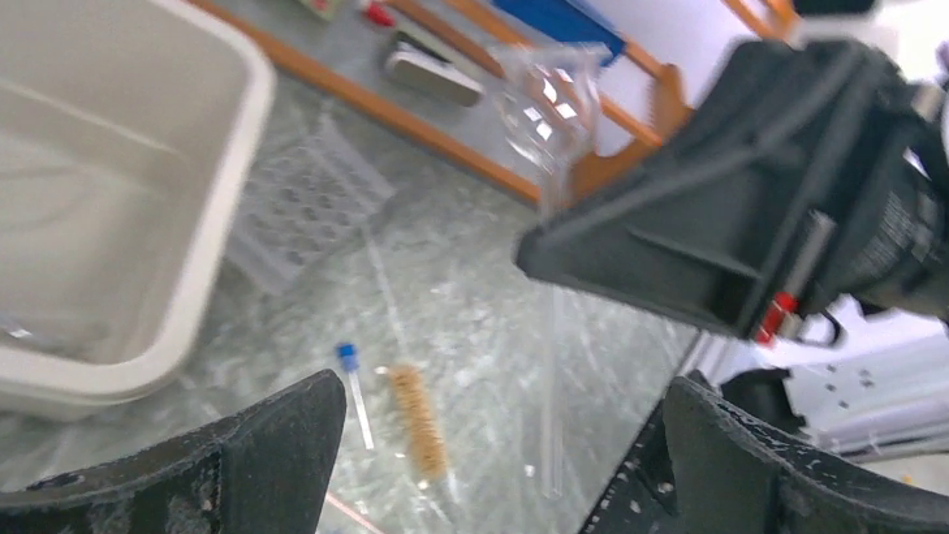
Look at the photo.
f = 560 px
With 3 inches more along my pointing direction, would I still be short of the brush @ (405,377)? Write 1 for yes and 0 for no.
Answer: 1
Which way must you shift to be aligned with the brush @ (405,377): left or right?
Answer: left
